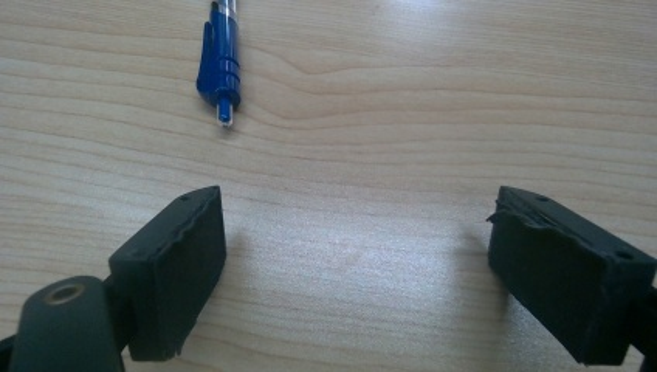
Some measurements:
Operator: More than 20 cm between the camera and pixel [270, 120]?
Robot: No.
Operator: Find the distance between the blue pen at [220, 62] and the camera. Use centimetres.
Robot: About 13 cm.
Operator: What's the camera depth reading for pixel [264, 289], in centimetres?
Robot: About 10 cm.
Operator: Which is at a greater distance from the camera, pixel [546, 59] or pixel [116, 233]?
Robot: Pixel [546, 59].
